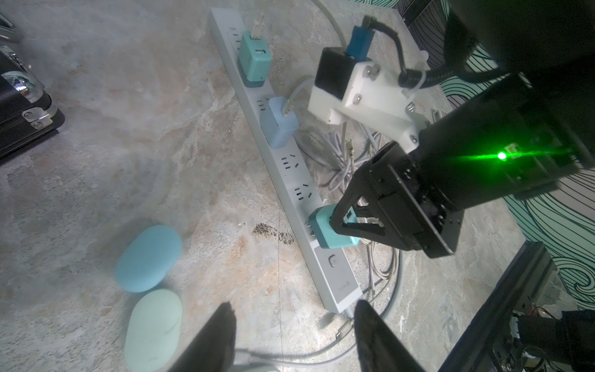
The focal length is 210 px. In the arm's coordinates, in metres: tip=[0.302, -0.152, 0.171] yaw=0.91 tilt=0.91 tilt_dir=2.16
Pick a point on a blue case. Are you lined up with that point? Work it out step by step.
Blue case: at (147, 258)
Spot straight below the gripper: (238, 290)
Error right in the picture: about -0.089 m
Error up in the picture: about 0.028 m
Picture right, in the arm's axes = (cos(yaw), sin(yaw)) = (cos(0.91), sin(0.91)) = (0.614, 0.790)
Picture up, in the arm's axes = (-sin(yaw), cos(yaw)) = (-0.790, 0.614)
Move = error right * picture right + error up * picture up = -0.089 * (0.614, 0.790) + 0.028 * (-0.790, 0.614) = (-0.077, -0.053) m
New position = tip + move = (0.302, -0.152) + (-0.077, -0.053) = (0.225, -0.205) m
Length of the move = sqrt((-0.077)^2 + (-0.053)^2) = 0.093 m
Lined up (within 0.02 m)? 0.093 >= 0.02, so no
